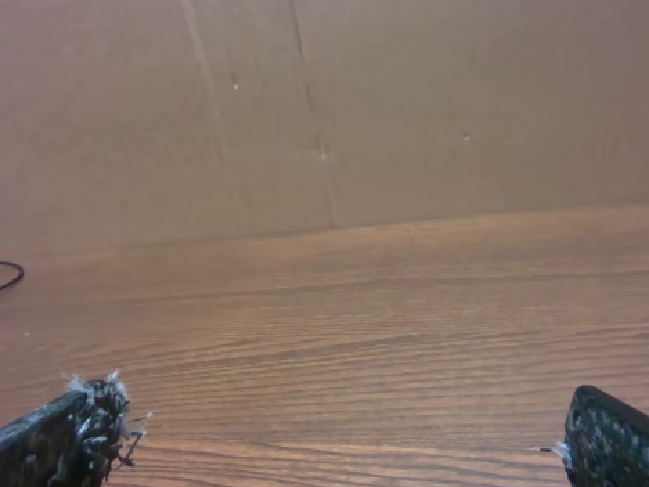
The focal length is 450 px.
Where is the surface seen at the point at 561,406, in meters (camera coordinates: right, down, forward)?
(0.164, 0.112, 0.300)

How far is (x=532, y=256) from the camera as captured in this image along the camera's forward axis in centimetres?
48.1

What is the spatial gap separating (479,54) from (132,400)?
0.522 metres

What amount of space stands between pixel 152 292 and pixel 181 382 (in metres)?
0.210

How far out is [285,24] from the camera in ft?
1.834

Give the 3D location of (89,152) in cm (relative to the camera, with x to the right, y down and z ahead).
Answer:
(-35.8, -13.9, 70.3)

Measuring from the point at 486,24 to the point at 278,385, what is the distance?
45.5 cm

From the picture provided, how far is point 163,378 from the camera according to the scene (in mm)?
424

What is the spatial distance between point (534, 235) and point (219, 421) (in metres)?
0.401

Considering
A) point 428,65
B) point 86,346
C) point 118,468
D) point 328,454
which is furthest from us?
point 428,65

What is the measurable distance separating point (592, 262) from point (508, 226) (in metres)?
0.127

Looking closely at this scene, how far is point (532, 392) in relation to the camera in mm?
316

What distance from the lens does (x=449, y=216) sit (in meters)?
0.616

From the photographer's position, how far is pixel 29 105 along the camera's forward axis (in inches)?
27.21

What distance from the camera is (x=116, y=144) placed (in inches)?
27.03

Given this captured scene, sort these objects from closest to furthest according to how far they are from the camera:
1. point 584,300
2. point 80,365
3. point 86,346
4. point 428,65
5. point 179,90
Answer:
point 584,300 < point 80,365 < point 86,346 < point 428,65 < point 179,90

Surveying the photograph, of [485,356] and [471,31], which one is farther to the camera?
[471,31]

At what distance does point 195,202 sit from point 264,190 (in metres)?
0.116

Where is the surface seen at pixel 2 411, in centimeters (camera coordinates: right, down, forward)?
(-29.7, 15.5, 42.9)

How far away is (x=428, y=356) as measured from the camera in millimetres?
375

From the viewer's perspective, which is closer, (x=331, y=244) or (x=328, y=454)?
(x=328, y=454)

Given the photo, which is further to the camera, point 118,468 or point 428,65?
point 428,65

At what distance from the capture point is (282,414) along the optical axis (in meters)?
0.350
